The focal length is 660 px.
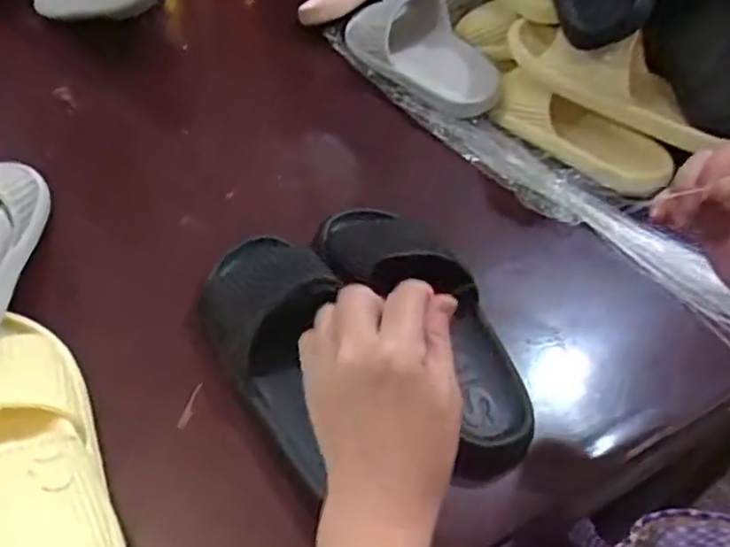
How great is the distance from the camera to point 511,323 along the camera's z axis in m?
0.619

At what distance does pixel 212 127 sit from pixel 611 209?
1.534 feet

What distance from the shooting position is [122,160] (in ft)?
2.701

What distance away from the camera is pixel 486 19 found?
83.9 cm

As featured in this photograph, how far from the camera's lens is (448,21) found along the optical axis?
849mm

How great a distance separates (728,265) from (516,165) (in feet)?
1.041

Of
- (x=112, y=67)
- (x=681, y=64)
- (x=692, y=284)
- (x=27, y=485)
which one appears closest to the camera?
(x=27, y=485)

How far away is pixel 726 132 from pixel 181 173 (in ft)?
2.066

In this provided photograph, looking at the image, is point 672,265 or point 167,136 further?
point 167,136

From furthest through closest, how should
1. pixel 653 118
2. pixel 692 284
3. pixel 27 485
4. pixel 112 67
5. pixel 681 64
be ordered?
pixel 112 67 > pixel 681 64 > pixel 653 118 > pixel 692 284 > pixel 27 485

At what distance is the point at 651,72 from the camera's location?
0.742 metres

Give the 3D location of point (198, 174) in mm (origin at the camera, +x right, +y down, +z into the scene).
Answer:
(-210, -124, 830)

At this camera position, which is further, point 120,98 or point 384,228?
point 120,98

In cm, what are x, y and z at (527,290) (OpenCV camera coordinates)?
(15.2, 1.6, 61.8)

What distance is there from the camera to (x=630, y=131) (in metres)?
0.681

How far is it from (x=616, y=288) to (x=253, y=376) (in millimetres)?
344

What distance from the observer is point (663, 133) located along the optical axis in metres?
0.676

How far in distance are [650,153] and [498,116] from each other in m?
0.167

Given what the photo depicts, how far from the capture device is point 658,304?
605 millimetres

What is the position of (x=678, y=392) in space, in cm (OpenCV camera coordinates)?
(28.0, 10.6, 59.0)

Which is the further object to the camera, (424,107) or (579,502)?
(424,107)

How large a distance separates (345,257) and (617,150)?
0.323 meters

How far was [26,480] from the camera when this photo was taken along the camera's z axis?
356mm
